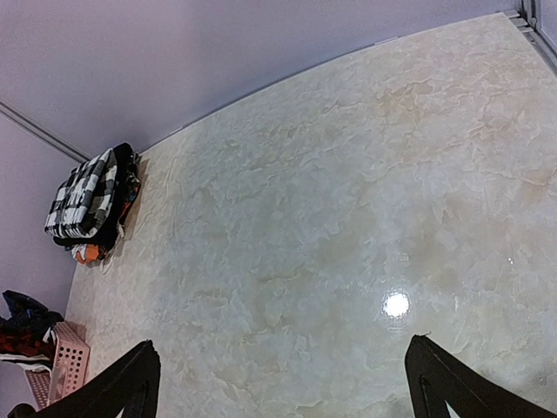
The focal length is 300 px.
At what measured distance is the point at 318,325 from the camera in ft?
0.941

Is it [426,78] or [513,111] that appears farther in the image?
[426,78]

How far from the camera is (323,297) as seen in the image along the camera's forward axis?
0.298 m

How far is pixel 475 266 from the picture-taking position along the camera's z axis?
8.86 inches

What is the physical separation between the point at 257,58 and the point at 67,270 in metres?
0.804

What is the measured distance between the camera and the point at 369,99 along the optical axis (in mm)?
380

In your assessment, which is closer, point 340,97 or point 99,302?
point 340,97

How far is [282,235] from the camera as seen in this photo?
363mm

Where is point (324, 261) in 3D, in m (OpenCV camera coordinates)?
(0.048, 0.058, 0.316)

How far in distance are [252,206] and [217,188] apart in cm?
9.6

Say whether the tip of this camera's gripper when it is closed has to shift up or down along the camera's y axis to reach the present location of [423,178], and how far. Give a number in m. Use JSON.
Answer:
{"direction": "up", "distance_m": 0.084}

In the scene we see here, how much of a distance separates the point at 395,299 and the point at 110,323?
1.749 ft

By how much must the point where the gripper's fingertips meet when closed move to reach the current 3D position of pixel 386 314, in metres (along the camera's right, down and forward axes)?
(0.099, 0.047, 0.161)

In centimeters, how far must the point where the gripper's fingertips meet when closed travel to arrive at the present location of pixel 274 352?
23.1

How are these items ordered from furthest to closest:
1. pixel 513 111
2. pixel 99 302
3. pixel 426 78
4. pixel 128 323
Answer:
1. pixel 99 302
2. pixel 128 323
3. pixel 426 78
4. pixel 513 111

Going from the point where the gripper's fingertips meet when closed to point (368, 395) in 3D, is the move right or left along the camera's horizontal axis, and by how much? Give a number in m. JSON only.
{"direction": "right", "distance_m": 0.080}

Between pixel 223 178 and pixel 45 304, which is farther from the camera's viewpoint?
pixel 45 304

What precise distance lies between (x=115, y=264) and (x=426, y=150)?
62.4 cm

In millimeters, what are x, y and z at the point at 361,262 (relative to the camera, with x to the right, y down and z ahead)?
(83, 56, 292)

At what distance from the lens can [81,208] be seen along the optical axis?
509 mm

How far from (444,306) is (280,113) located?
1.225 ft

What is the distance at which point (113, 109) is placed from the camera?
634mm

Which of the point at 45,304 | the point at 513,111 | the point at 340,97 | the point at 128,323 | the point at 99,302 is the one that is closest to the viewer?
the point at 513,111

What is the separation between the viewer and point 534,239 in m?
0.200

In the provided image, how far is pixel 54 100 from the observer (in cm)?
59.7

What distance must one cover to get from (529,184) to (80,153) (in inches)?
42.74

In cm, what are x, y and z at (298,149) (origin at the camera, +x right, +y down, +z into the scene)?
(2.7, -8.2, 41.1)
